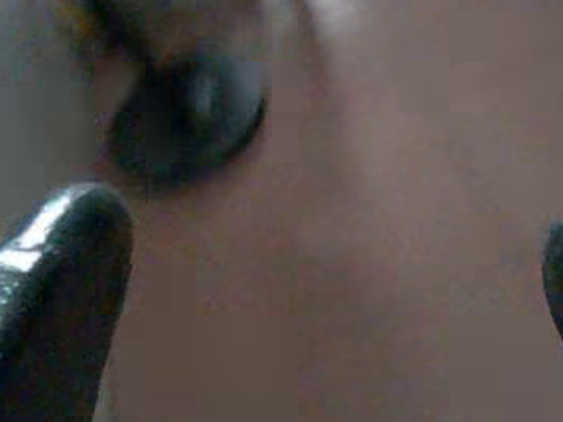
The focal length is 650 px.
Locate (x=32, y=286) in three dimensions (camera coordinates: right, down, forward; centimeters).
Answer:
(-2.7, 0.8, 7.1)

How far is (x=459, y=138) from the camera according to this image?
92.3 centimetres

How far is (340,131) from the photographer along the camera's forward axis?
100.9 cm

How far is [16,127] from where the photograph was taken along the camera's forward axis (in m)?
0.932

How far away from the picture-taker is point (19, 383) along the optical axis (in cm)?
6.5

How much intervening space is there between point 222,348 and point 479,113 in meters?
0.504

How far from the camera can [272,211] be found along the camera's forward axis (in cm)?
97.1

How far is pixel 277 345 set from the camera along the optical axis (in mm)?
875

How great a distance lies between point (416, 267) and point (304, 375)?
0.676 feet

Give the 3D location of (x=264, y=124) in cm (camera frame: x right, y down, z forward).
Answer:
(-2.7, -14.9, 108.3)

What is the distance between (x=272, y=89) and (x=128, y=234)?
104.9 centimetres

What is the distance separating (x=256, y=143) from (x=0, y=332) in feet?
3.300

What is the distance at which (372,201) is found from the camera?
3.019ft

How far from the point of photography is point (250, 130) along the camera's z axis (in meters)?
1.051

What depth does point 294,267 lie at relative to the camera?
91.2 centimetres

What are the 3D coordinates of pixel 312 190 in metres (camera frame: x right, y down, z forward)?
(0.047, -0.032, 0.966)

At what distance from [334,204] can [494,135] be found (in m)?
0.250

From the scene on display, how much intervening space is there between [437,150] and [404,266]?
0.605ft
